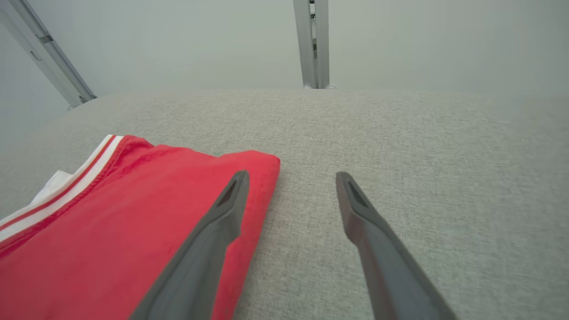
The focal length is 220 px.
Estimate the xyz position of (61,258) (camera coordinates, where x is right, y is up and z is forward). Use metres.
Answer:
(-0.151, -0.069, 0.142)

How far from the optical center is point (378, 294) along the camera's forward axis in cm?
6.5

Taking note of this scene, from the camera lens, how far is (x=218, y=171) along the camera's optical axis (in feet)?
0.58

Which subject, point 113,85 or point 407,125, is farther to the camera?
point 113,85

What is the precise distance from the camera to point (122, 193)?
17.8cm

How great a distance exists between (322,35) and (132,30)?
60.0cm

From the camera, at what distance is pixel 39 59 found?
0.77 m

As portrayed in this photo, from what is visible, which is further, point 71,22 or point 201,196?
point 71,22

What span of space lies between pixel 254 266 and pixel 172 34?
2.440 feet

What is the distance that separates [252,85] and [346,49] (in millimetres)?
299

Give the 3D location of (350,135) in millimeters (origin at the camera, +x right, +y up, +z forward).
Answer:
(70, 23, 227)

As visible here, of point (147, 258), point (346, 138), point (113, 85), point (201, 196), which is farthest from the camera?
point (113, 85)

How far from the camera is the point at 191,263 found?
2.43 inches

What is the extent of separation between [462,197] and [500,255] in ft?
0.14

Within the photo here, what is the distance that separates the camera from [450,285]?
121 millimetres

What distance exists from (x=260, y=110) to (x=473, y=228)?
0.826 feet

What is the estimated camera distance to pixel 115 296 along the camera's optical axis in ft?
0.38

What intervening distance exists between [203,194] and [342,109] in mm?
196

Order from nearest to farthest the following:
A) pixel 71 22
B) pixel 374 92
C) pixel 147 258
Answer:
pixel 147 258 → pixel 374 92 → pixel 71 22

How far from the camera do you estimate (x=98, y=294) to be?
0.12 meters

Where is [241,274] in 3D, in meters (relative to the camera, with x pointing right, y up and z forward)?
(-0.025, -0.068, 0.128)

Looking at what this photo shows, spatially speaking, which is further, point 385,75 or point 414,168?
point 385,75

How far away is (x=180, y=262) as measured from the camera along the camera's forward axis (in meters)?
0.06
